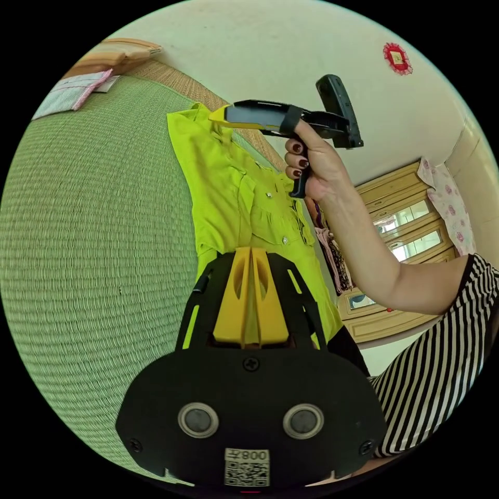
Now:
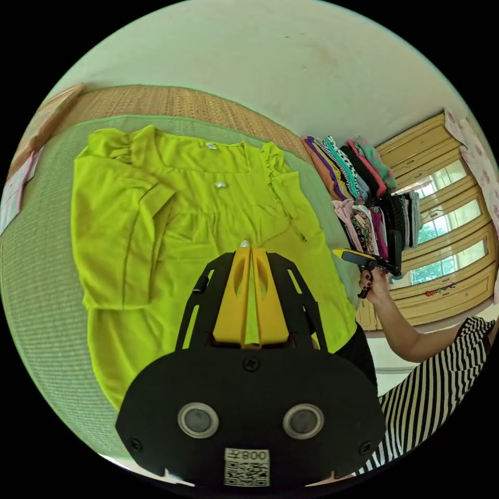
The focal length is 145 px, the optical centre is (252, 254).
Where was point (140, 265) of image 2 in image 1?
[245, 226]
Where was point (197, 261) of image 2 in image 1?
[267, 238]
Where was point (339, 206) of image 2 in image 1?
[319, 232]
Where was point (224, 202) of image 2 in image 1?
[272, 207]
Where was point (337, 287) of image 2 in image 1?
[324, 287]
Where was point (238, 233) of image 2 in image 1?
[281, 230]
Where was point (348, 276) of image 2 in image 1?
[327, 284]
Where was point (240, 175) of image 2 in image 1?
[274, 193]
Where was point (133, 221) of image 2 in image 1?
[238, 194]
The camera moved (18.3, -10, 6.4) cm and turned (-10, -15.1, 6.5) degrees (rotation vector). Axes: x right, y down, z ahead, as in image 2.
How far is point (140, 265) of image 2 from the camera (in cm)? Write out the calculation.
In image 1: (245, 226)
Lens distortion: too large to triangulate
Estimated depth ≈ 15.2 cm
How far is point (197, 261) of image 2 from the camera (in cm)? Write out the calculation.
In image 1: (267, 238)
Lens distortion: small
With the camera's turn undone = (267, 238) rotated by (10, 15.1, -6.5) degrees = (305, 205)
Disparity in x = 305 - 197 = 108 px
Pixels from centre = 305 - 252 = 53 px
Depth = (focal length × move right - pixels from centre × move ahead) / disparity = (145 × 18.3 - 53 × 6.4) / 108 = (2653.5 - 339.2) / 108 = 2314.3 / 108 = 21.4 cm
